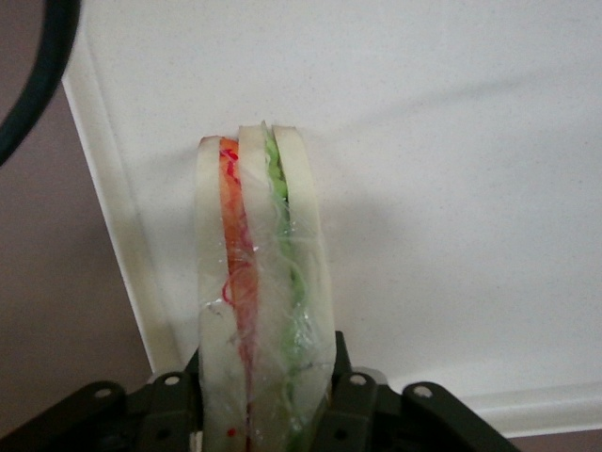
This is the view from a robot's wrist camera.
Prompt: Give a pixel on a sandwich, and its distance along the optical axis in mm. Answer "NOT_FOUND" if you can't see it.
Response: (x=259, y=272), 127 millimeters

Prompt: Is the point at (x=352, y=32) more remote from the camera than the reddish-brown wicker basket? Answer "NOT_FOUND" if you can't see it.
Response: NOT_FOUND

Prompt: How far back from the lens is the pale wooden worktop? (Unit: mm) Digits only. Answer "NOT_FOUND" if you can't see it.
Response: NOT_FOUND

